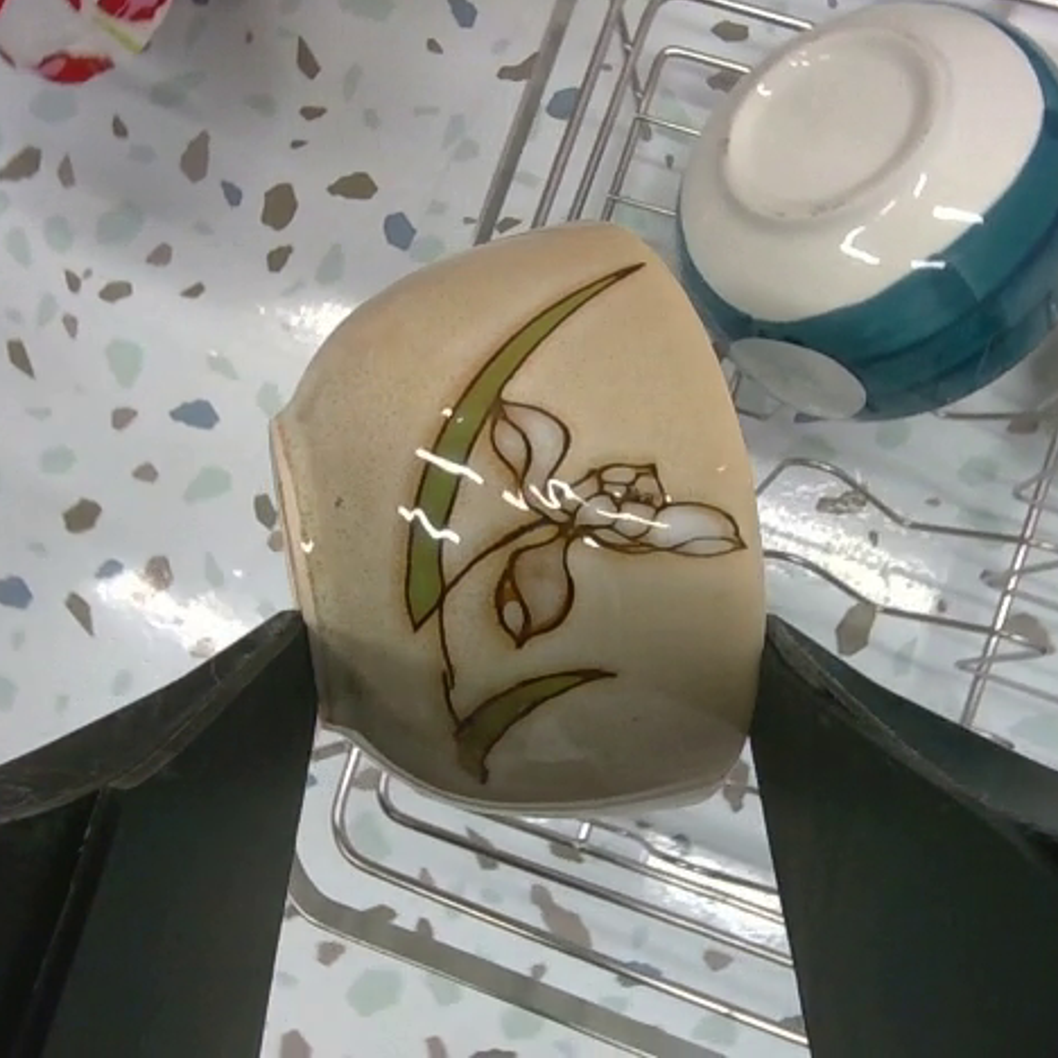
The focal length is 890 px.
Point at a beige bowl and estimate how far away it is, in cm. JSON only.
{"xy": [514, 475], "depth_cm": 12.7}
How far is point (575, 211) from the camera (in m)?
0.339
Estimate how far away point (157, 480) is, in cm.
34.7
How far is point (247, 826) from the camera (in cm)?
11.1
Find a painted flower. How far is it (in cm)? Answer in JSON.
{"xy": [620, 509], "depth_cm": 12.5}
